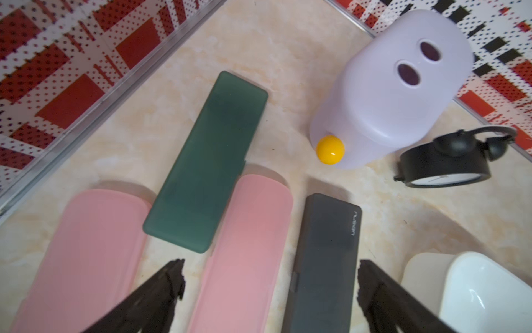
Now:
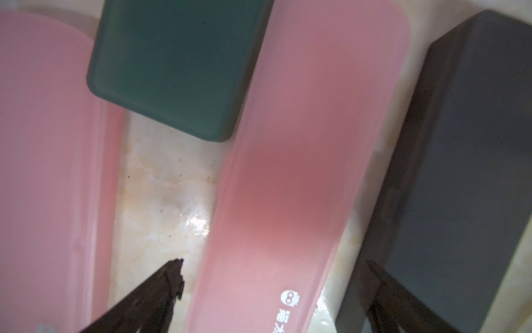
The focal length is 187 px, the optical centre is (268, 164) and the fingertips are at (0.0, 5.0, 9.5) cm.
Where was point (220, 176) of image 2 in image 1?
[202, 271]
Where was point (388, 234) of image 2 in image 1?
[293, 300]
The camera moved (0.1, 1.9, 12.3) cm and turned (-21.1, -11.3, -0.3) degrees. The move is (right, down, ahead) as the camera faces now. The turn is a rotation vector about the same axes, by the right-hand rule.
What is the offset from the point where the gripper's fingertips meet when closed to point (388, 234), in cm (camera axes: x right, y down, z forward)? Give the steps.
In image 1: (293, 300)
Lens distortion: small
With the camera's turn undone = (293, 300) rotated by (21.1, 11.3, 0.3) degrees = (324, 217)
Disparity in x = 324 - 388 = -64 px
Pixels from centre = 324 - 268 = 56 px
Depth = (focal length * move right - pixels from centre * move ahead) / disparity = (187 * 0.1 - 56 * 12.3) / (-64) = (18.7 - 688.8) / (-64) = -670.1 / (-64) = 10.5 cm
Right of the camera ~ 6.7 cm
Down from the camera ~ 3.7 cm
Offset = (right, down, depth) - fingertips = (6.7, 3.7, 10.5) - (0.0, 5.0, 9.5) = (6.7, -1.3, 1.0) cm
If I closed now, would that point be between the fingertips? no
